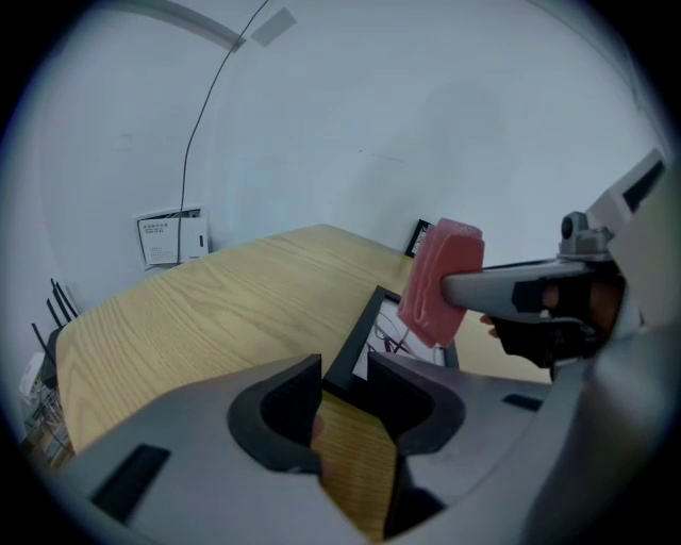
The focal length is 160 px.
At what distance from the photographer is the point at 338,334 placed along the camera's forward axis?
0.479ft

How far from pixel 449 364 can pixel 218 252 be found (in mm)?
327

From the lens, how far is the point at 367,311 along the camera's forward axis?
0.170 metres

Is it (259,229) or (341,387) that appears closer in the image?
(341,387)

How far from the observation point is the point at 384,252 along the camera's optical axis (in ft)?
1.347

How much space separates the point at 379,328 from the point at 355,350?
44 mm

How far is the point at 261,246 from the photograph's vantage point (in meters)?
0.262

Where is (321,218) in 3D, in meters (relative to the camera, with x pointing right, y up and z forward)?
(-0.066, 0.180, 0.520)

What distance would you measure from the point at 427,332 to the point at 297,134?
2.104 ft

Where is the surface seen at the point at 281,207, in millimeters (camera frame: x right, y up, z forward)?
(-224, 245, 554)

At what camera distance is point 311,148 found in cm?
43.9

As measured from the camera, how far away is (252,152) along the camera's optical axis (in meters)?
0.502

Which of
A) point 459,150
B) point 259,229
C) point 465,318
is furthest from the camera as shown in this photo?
point 259,229

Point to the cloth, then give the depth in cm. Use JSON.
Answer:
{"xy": [442, 280], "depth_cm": 12.0}

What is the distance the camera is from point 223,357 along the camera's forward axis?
0.311ft

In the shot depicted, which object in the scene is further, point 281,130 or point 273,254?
point 281,130

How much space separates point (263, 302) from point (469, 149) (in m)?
0.574

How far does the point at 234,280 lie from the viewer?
0.170 m
